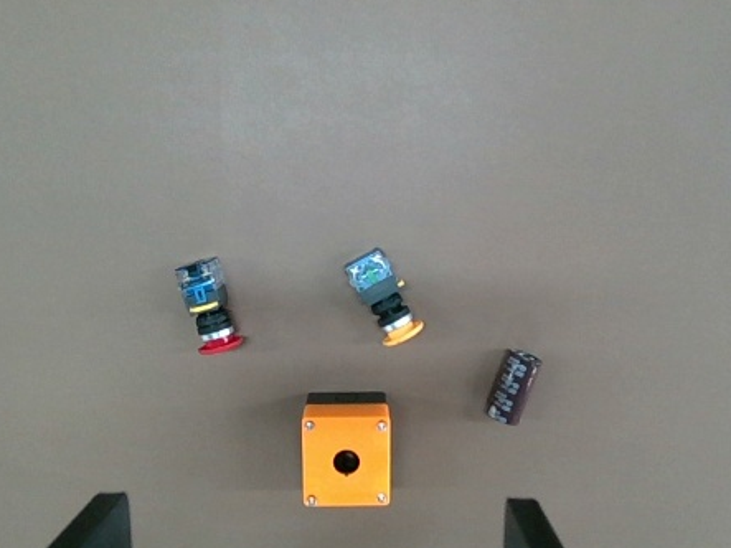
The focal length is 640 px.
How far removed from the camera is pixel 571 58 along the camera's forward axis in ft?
1.75

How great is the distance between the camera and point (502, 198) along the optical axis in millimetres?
551

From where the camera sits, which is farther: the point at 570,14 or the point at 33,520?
the point at 33,520

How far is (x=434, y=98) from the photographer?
0.54 meters

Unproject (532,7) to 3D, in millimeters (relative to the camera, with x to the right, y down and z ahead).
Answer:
(137, -220, 527)

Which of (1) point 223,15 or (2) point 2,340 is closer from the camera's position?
(1) point 223,15

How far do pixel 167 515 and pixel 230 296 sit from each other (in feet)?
0.72

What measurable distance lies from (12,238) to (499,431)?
18.25 inches

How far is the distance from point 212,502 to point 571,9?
0.54m

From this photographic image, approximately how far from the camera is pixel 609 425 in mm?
587

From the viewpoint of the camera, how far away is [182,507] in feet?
1.94

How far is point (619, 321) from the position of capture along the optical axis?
571 mm

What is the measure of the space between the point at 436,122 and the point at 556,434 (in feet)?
1.00

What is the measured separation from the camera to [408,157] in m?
0.54

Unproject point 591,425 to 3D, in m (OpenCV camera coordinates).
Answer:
(0.209, 0.140, 0.586)

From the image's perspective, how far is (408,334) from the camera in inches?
21.31

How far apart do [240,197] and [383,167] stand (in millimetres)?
125

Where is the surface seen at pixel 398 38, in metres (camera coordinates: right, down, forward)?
(0.027, -0.194, 0.528)

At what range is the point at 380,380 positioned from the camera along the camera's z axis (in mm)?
575

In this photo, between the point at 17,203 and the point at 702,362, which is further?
the point at 702,362

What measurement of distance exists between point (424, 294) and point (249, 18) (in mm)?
273
